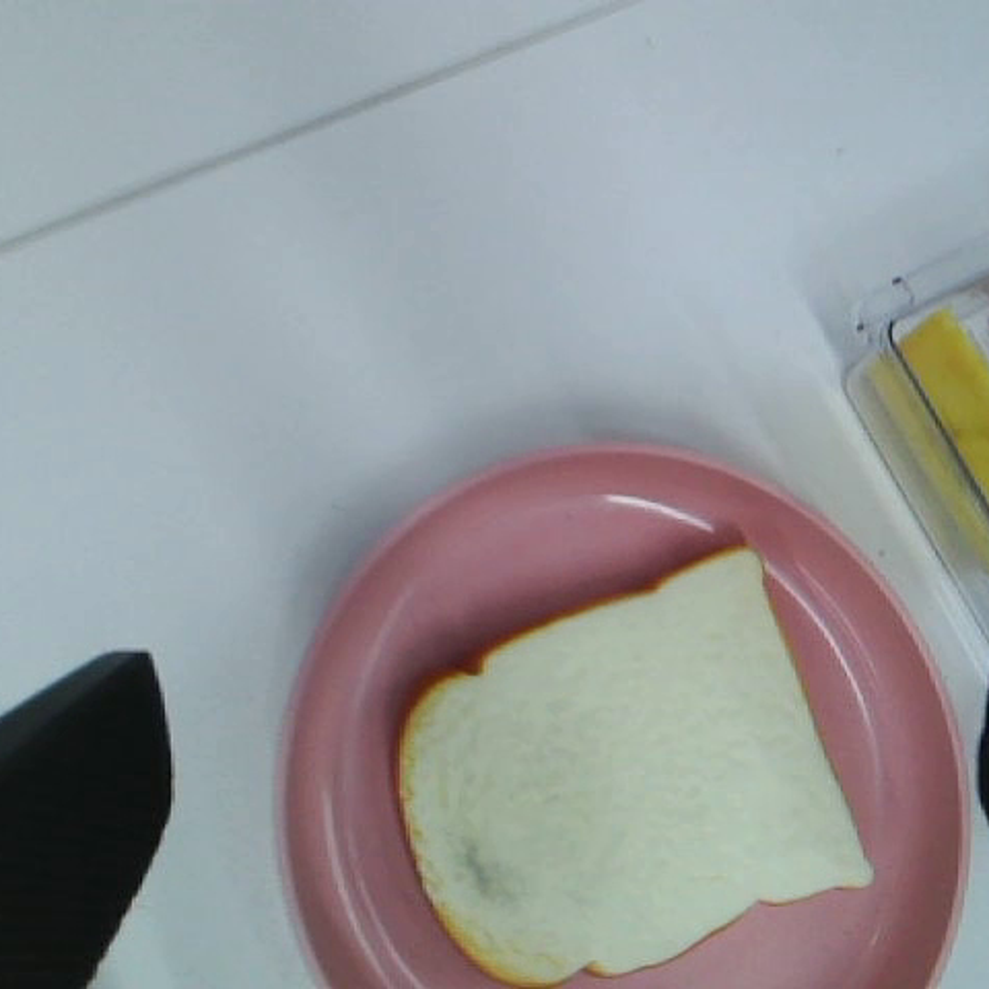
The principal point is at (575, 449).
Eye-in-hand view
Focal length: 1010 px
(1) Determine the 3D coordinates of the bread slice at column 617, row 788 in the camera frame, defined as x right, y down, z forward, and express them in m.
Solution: 0.013, 0.102, 0.309
